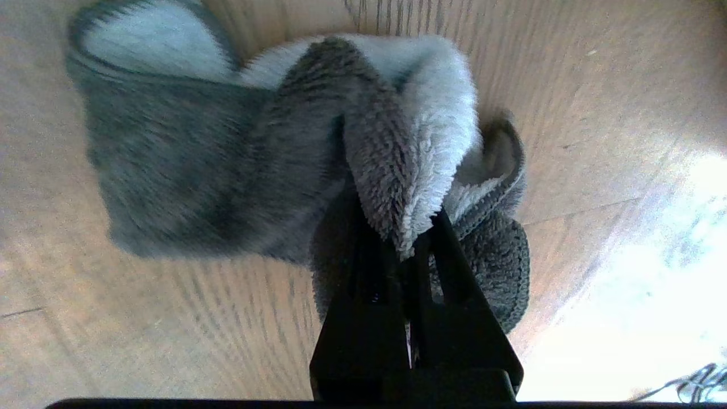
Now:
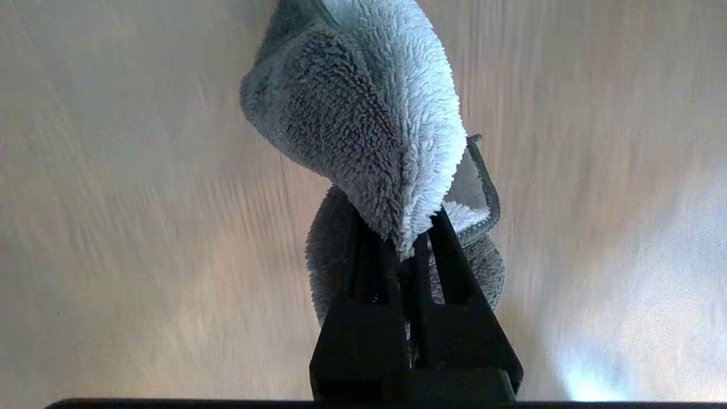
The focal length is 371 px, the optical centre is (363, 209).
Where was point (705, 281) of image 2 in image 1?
[605, 321]
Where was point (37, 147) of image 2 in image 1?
out of view
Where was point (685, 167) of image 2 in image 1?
[612, 224]
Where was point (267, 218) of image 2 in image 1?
[24, 364]
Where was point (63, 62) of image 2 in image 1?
out of view
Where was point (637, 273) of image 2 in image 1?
[552, 327]
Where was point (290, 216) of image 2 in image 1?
[76, 352]
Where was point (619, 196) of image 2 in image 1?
[549, 259]
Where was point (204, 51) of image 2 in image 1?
out of view
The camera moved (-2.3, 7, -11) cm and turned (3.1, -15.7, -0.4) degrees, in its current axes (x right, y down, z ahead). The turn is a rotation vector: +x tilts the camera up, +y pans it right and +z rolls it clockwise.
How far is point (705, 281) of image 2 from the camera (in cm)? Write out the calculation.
Same point in image 1: (605, 321)
Lens distortion: small
Without the rotation = (605, 321) rotated by (-3.1, 15.7, 0.4) degrees = (794, 381)
Shift in y = 381 − 281 = 100 px
Pixels from centre = 381 − 209 = 172 px
Depth = (focal length × move down − pixels from centre × move ahead) ÷ shift = (371 × 7 − 172 × (-11)) ÷ 100 = (2597 − (-1892)) ÷ 100 = 4489 ÷ 100 = 44.9 cm
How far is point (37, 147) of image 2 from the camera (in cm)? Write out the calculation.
Same point in image 1: out of view, so can't triangulate
Depth ≈ 24.6 cm
